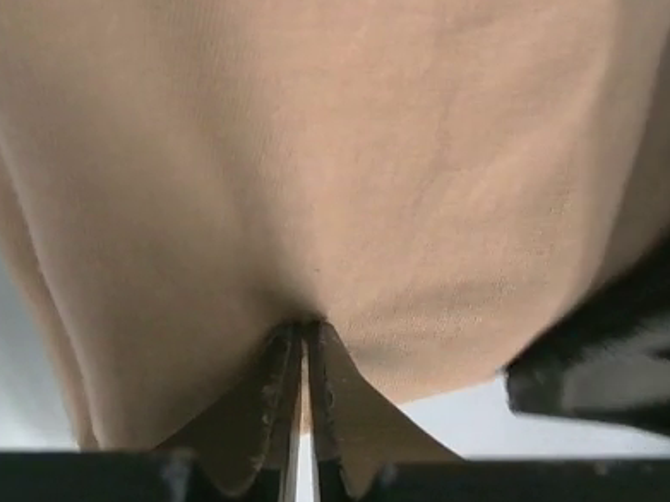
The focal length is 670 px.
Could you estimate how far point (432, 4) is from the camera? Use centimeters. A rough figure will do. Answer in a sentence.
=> Point (432, 4) lies at roughly 12 centimeters from the camera.
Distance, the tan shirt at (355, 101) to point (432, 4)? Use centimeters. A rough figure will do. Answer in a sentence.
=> The distance from the tan shirt at (355, 101) to point (432, 4) is 2 centimeters.
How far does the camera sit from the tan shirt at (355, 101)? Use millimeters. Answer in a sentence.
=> In camera coordinates, the tan shirt at (355, 101) has a depth of 126 millimeters.
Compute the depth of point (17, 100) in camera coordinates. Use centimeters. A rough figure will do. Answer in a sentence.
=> Point (17, 100) lies at roughly 10 centimeters from the camera.
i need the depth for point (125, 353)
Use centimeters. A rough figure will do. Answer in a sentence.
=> From the viewpoint of this photo, point (125, 353) is 13 centimeters away.
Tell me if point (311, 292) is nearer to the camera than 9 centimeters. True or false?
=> False.
